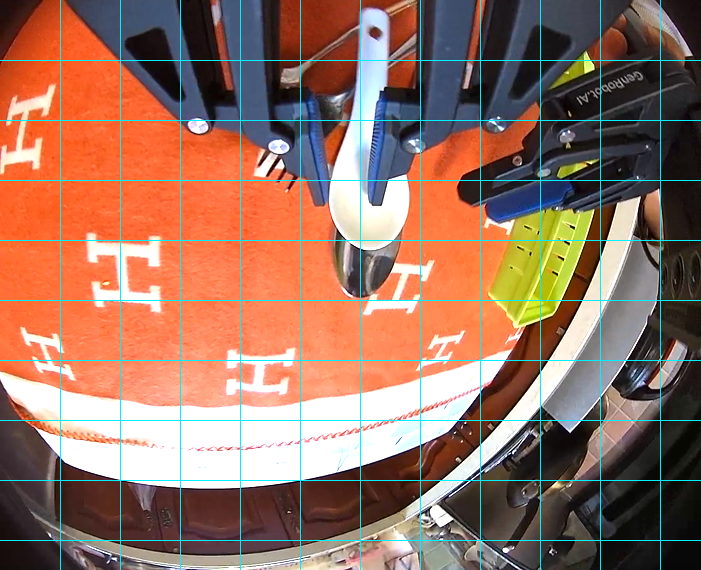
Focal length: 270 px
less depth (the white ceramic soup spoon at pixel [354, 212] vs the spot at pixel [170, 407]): The white ceramic soup spoon at pixel [354, 212].
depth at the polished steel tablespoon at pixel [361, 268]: 135 mm.
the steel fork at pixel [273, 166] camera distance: 117 mm.
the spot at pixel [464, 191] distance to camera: 127 mm.
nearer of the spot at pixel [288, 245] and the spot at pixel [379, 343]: The spot at pixel [288, 245].
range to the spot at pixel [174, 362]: 136 mm.
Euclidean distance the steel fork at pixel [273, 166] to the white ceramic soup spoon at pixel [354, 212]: 45 mm.
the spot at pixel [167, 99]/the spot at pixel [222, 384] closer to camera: The spot at pixel [167, 99].
